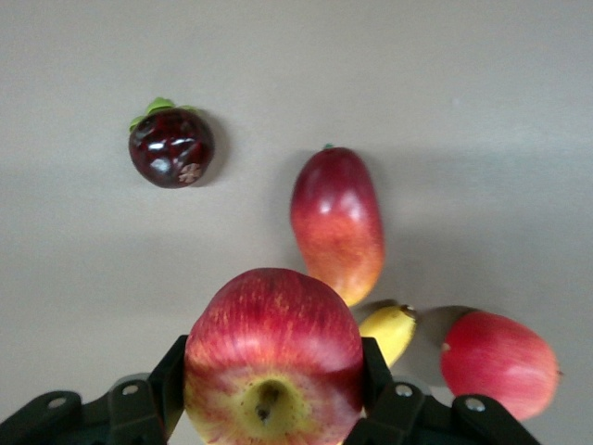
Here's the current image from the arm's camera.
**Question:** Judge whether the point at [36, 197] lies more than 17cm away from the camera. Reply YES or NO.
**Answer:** YES.

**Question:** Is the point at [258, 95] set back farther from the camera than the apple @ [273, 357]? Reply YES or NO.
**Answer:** YES.

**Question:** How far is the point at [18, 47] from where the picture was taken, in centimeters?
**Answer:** Approximately 28.9cm.

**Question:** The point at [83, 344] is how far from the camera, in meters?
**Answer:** Approximately 0.333m.

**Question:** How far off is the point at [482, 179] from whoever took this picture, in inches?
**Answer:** Approximately 11.5in.

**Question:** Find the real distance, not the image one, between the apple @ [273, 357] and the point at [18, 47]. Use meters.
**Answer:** Approximately 0.335m.

